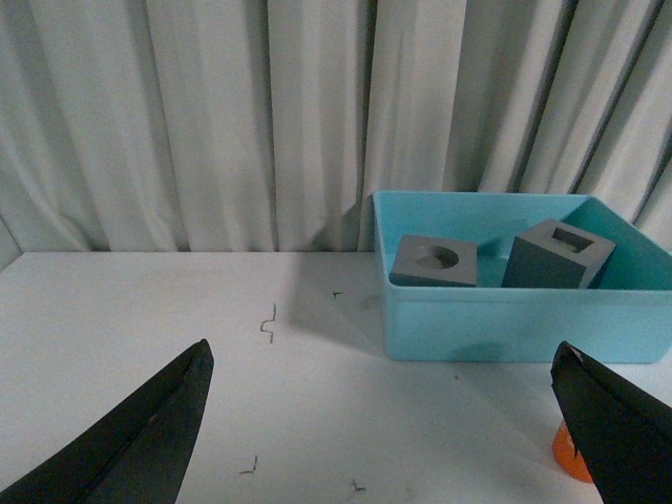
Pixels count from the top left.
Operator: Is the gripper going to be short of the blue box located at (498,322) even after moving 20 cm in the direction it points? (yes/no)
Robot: Yes
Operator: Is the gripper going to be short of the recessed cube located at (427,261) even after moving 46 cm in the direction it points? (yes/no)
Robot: No
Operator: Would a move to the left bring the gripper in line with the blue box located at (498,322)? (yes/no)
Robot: No
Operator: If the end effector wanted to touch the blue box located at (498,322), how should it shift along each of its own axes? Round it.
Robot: Right: 6 in, down: 8 in, forward: 10 in
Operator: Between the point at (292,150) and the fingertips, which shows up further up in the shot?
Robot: The point at (292,150)
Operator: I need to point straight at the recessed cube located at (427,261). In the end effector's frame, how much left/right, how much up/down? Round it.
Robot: Right: 4 in, down: 7 in
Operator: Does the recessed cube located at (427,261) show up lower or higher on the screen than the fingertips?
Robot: Higher
